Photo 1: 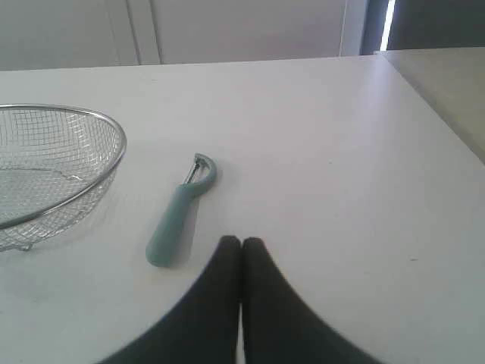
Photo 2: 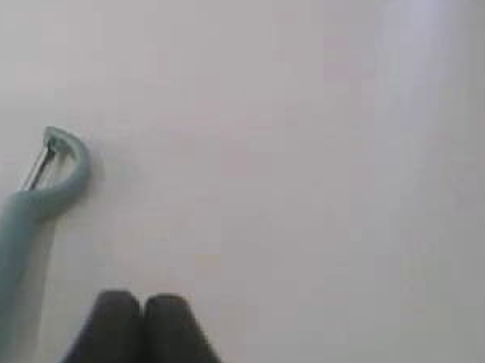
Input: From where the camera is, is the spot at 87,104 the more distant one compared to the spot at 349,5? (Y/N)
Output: N
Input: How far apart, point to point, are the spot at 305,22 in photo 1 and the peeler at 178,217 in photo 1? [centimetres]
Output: 71.5
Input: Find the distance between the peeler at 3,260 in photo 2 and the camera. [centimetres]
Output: 34.4
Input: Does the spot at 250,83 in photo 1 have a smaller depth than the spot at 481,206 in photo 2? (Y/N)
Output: N
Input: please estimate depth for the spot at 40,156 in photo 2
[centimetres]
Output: 41.7
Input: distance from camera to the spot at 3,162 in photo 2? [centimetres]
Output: 41.2
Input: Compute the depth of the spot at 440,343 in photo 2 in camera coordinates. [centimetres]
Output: 32.0
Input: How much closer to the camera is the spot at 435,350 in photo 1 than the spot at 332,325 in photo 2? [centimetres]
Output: 8.5
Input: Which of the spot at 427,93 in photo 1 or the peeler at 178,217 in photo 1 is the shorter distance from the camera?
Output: peeler at 178,217 in photo 1
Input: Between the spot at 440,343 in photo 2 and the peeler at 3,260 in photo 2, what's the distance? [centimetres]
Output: 18.5
